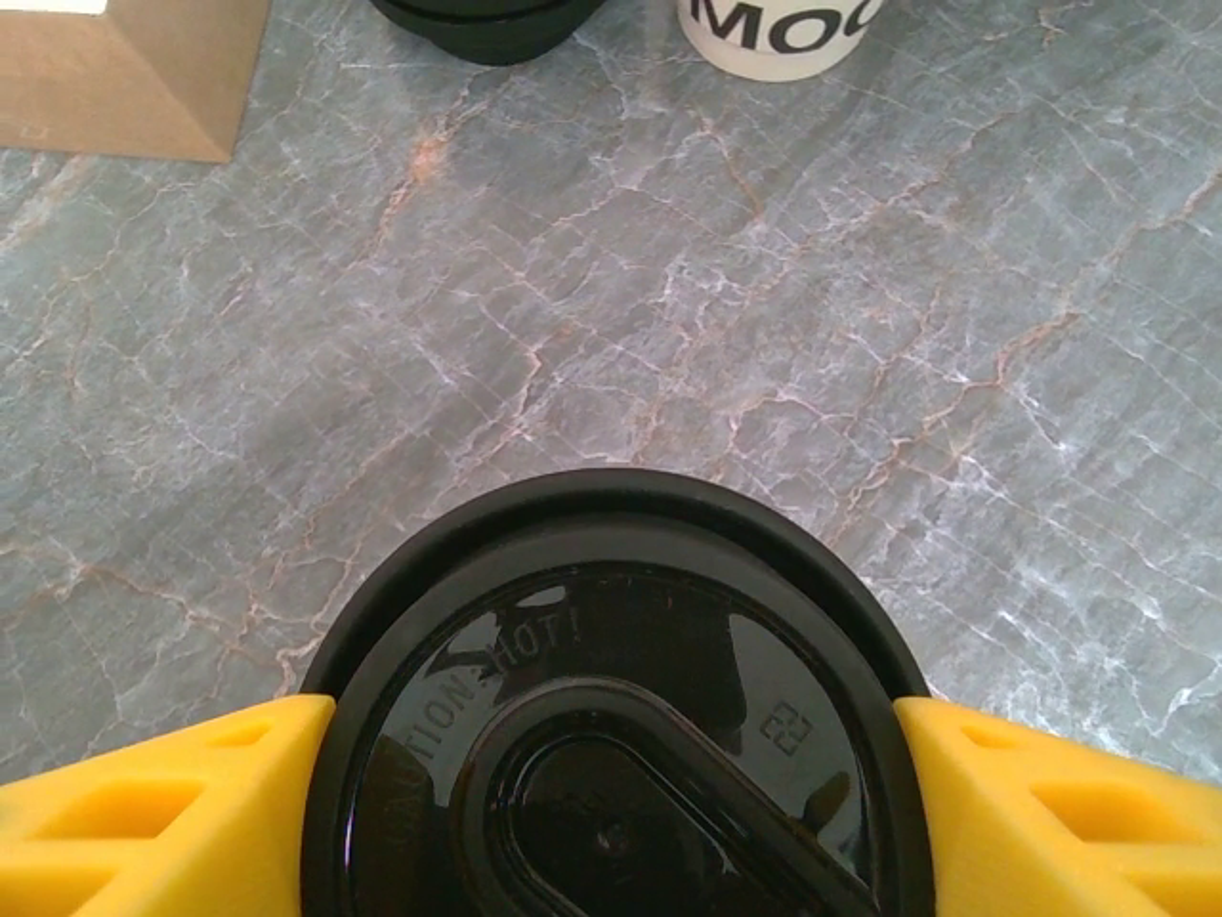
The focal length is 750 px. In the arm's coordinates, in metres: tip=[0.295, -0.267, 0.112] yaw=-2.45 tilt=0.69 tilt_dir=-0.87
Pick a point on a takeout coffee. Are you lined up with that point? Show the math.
Takeout coffee: at (611, 711)
Where the gripper would land if it went straight down: (611, 738)
Error right in the picture ≈ 0.000 m
Error up in the picture ≈ 0.004 m
Picture right, in the arm's axes = (cos(yaw), sin(yaw)) = (cos(-2.45), sin(-2.45)) = (-0.770, -0.638)
Picture up, in the arm's axes = (-sin(yaw), cos(yaw)) = (0.638, -0.770)
Move = error right × picture right + error up × picture up = 0.000 × (-0.770, -0.638) + 0.004 × (0.638, -0.770) = (0.003, -0.003) m
Target = tip + move = (0.295, -0.267) + (0.003, -0.003) = (0.298, -0.270) m
Length of the move = √(0.003² + (-0.003)²) = 0.004 m
Lined up (within 0.02 m)? 0.004 < 0.02, so yes
